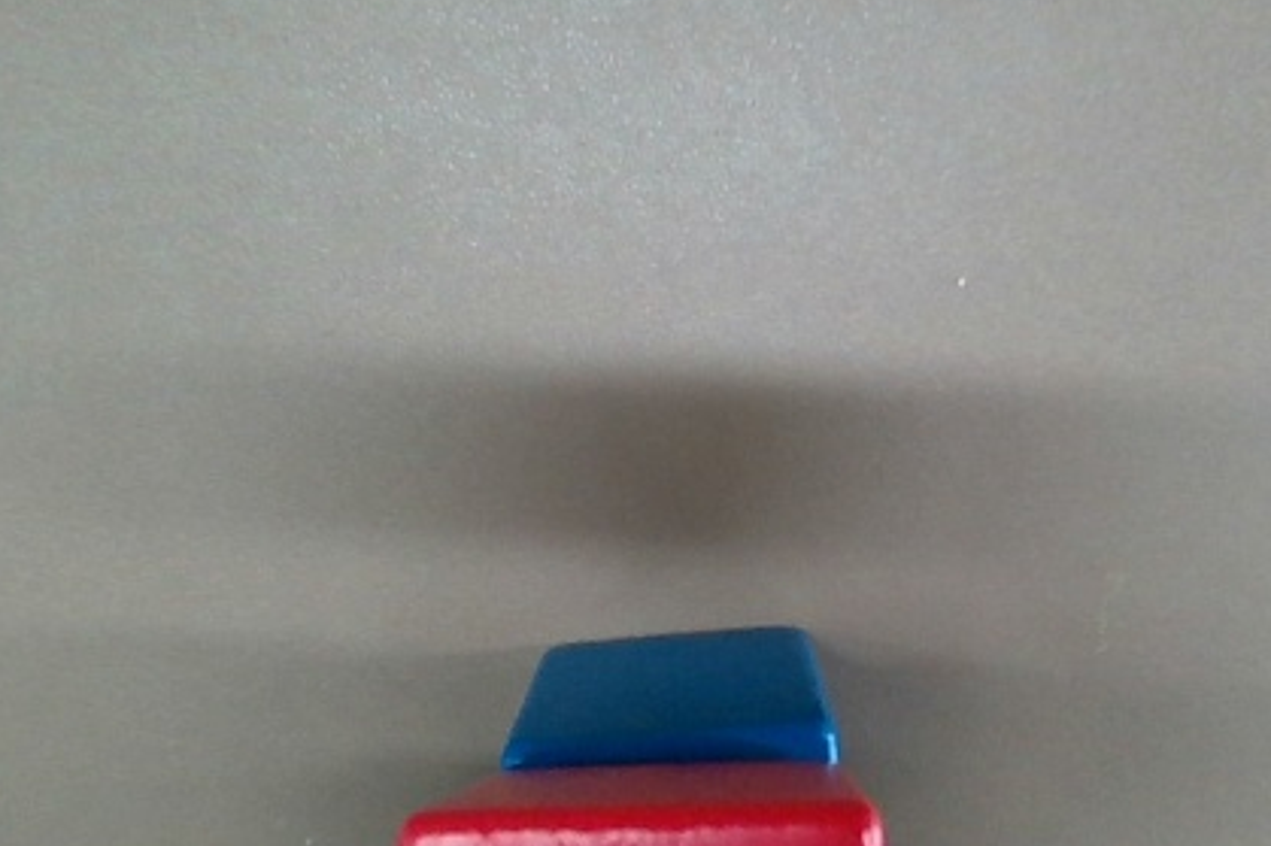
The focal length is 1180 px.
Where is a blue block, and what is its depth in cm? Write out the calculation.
Location: (693, 695)
Edges: (524, 701), (822, 695)
Size in pixels = √((822 − 524)² + (701 − 695)²) = 298 px
Real size ≈ 4.7 cm
Depth = focal length × real size ÷ size in pixels = 1180 × 4.7 ÷ 298 = 18.6 cm
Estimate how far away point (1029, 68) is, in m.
0.200
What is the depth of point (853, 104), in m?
0.200
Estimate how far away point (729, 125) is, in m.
0.200
